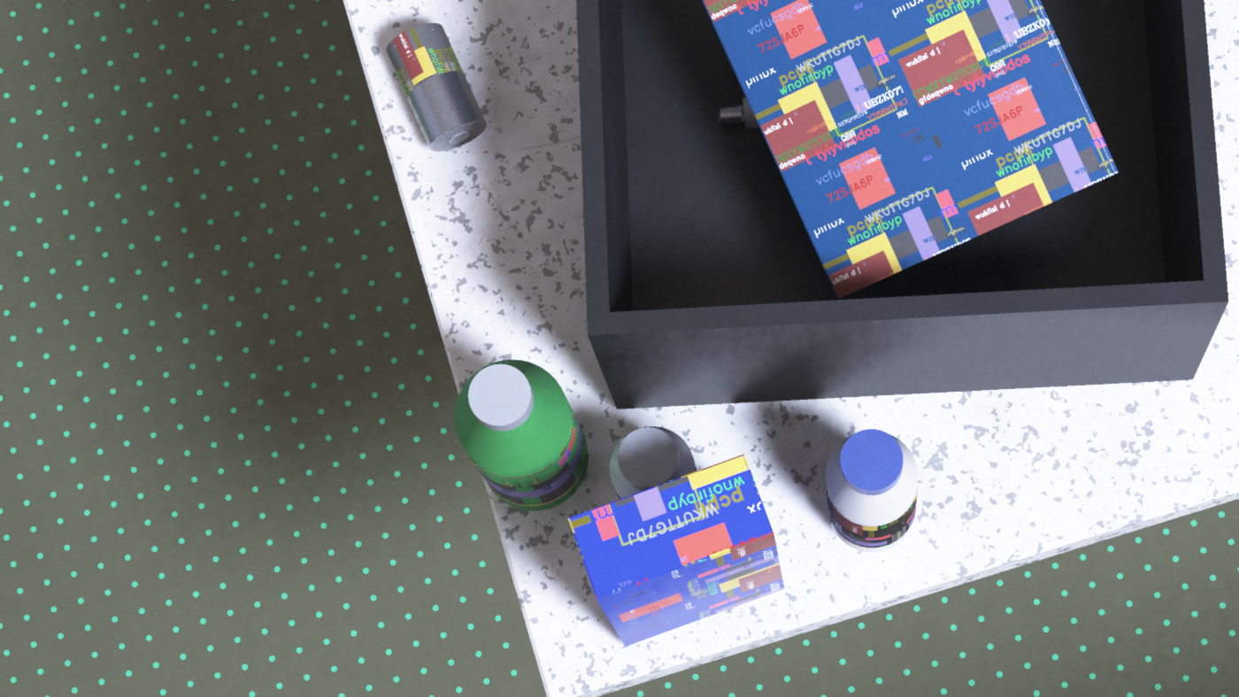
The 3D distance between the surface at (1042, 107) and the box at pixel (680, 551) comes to 1ft.
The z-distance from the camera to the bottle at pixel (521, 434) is 5ft.
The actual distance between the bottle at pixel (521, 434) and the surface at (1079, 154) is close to 1ft.
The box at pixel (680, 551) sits 5ft from the camera.
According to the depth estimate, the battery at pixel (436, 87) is 5ft from the camera.
